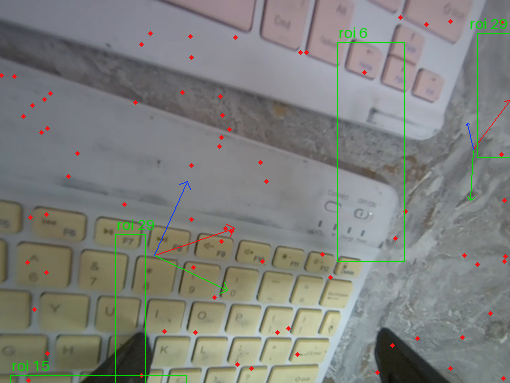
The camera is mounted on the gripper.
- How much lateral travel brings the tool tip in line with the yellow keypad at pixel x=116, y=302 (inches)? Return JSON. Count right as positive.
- {"right_in": -2.1}
